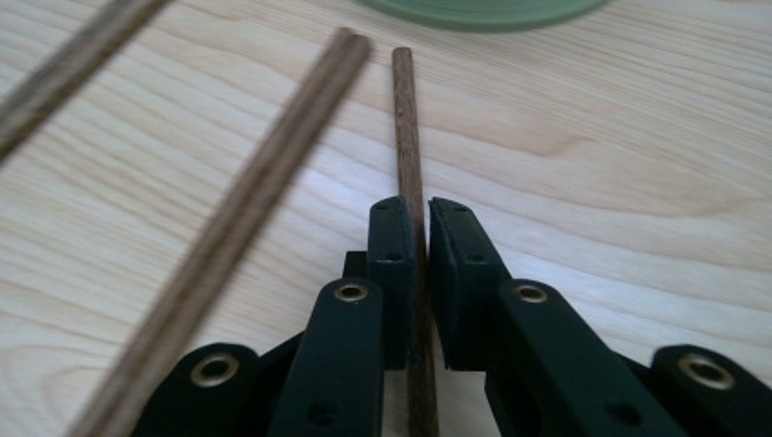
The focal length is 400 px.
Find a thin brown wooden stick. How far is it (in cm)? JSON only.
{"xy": [152, 355], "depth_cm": 10.0}
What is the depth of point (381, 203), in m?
0.096
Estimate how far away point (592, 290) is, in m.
0.110
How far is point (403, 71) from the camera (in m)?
0.140
